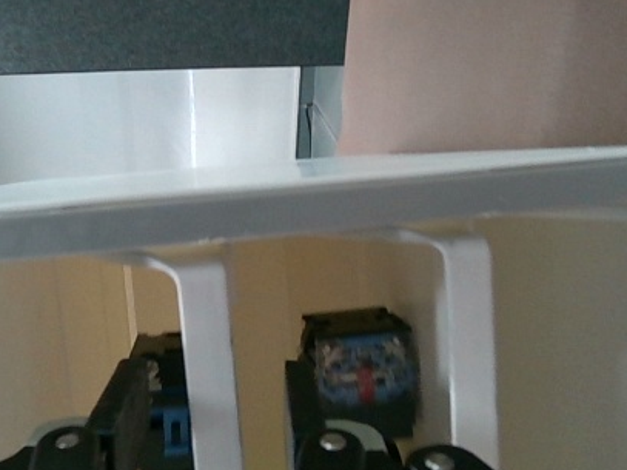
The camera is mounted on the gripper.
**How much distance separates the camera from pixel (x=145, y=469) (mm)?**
202 mm

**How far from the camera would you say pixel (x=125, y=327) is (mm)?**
248 mm

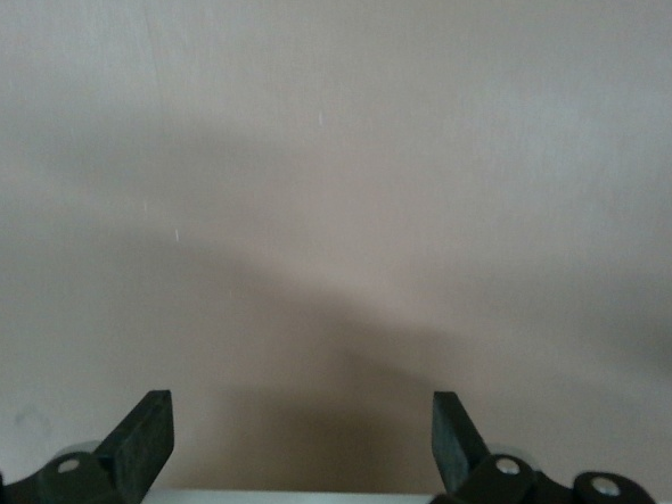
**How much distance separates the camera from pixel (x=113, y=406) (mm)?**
293 mm

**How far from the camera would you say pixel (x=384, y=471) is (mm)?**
293 mm

